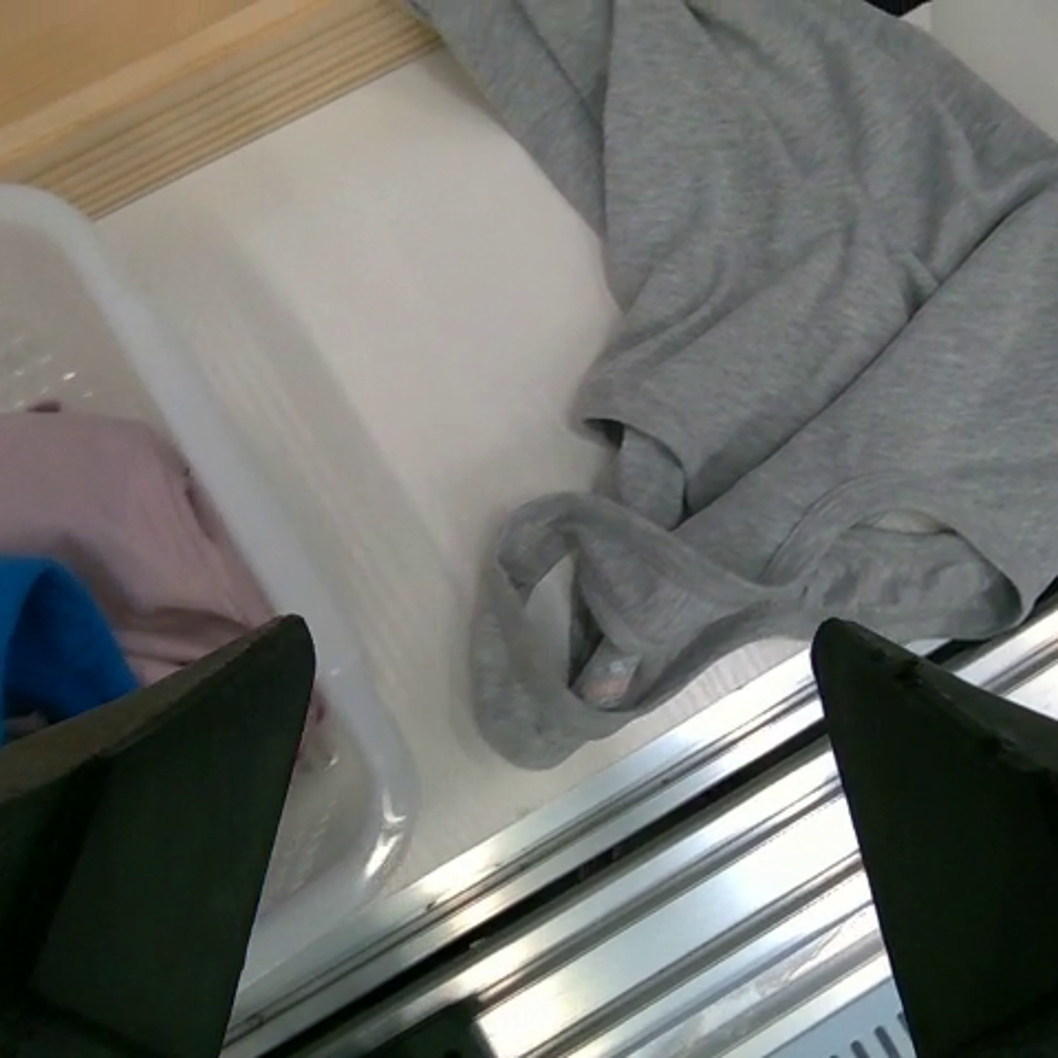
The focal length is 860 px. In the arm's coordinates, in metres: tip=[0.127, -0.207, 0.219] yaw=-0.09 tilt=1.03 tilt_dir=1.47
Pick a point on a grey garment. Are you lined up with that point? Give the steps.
Grey garment: pixel (878, 391)
Spot straight below the gripper: (571, 668)
Offset right in the picture ≈ 0.125 m
Offset up in the picture ≈ 0.113 m
Picture right, in the arm's axes = (cos(yaw), sin(yaw)) = (cos(-0.09), sin(-0.09)) = (0.996, -0.090)
Picture up, in the arm's axes = (-sin(yaw), cos(yaw)) = (0.090, 0.996)
Move = offset right × picture right + offset up × picture up = 0.125 × (0.996, -0.090) + 0.113 × (0.090, 0.996) = (0.135, 0.101) m
Goal = tip + move = (0.127, -0.207) + (0.135, 0.101) = (0.262, -0.106) m
Length of the move = √(0.135² + 0.101²) = 0.169 m
Lined up (within 0.02 m)? 0.169 ≥ 0.02, so no
